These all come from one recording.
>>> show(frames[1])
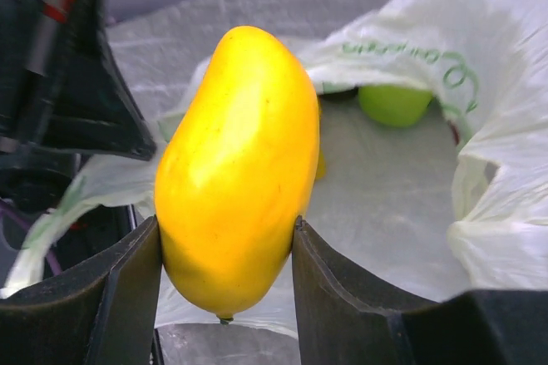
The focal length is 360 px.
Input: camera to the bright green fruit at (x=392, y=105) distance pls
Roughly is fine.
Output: About 0.35 m
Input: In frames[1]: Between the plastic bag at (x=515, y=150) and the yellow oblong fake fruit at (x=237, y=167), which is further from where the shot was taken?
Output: The plastic bag
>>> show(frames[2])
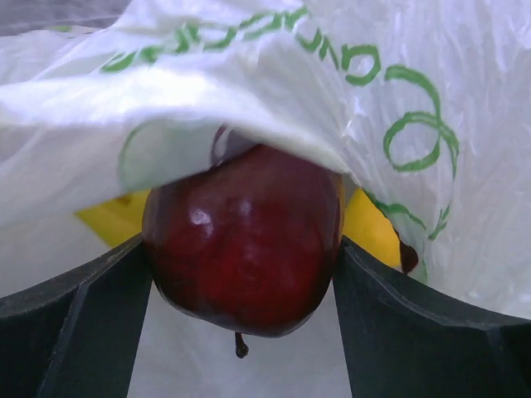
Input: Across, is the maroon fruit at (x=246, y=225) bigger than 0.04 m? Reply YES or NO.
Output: YES
